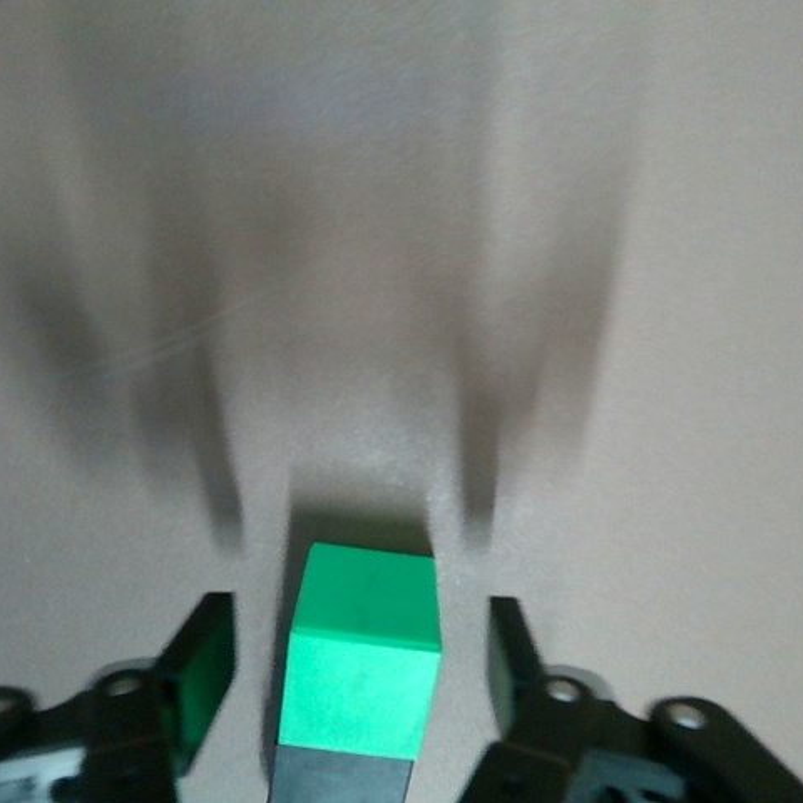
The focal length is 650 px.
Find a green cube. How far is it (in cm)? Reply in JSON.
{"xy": [365, 643], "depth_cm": 14.4}
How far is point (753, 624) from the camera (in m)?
0.189
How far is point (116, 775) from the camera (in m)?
0.084
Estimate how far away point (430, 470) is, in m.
0.169
